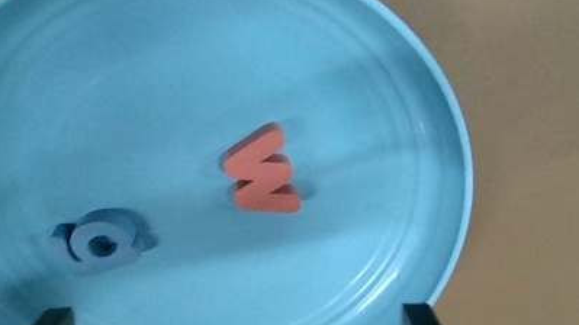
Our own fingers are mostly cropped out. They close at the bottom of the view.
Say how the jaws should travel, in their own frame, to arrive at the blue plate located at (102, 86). 5.0 centimeters left, 6.4 centimeters up and 4.2 centimeters forward
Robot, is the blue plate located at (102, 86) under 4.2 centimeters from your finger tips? no
